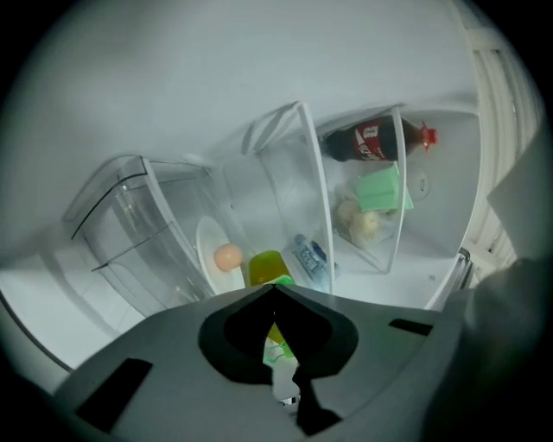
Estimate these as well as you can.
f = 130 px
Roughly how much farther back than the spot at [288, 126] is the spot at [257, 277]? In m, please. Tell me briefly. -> The spot at [257, 277] is 0.148 m farther back.
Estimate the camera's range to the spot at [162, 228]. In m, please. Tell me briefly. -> I'd say 0.101 m.
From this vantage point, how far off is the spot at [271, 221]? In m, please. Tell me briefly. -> About 0.457 m.
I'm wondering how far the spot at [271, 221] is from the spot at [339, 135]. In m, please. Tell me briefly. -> Around 0.342 m, point to point.
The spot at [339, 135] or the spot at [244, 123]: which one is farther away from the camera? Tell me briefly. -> That would be the spot at [339, 135].
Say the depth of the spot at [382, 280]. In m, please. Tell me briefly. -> Estimated at 0.282 m.
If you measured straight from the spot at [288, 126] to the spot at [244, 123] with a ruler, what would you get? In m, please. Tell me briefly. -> About 0.097 m.
